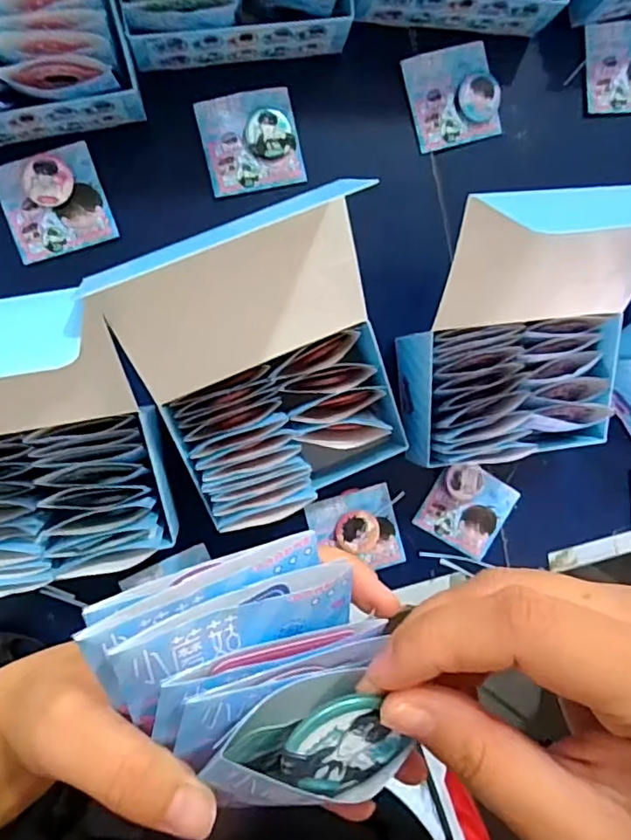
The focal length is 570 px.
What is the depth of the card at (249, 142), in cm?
41.5
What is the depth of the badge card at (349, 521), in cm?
45.5
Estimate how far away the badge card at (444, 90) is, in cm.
43.5
